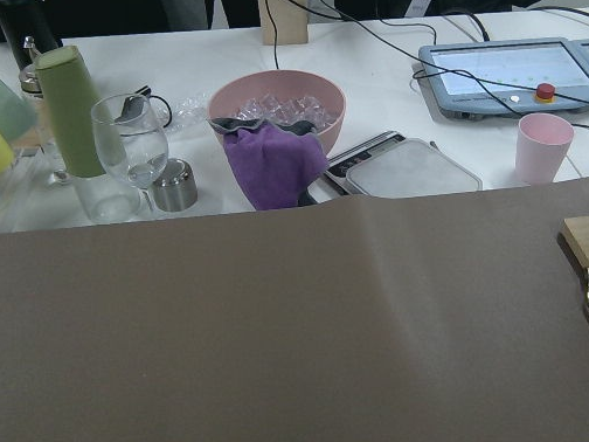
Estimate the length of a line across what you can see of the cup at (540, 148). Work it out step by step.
Real size ≈ 6.7 cm
Opposite edges: (516, 146), (567, 151)
Apparent size = √((567 - 516)² + (151 - 146)²) = 51 px
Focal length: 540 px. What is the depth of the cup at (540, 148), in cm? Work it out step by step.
Depth = focal length · real size / apparent size = 540 · 6.7 / 51 = 70.9 cm
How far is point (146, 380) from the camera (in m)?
0.442
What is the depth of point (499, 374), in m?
0.447
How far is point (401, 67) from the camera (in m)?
1.057
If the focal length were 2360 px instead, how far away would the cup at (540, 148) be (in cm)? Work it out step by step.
Depth = focal length · real size / apparent size = 2360 · 6.7 / 51 = 310.0 cm
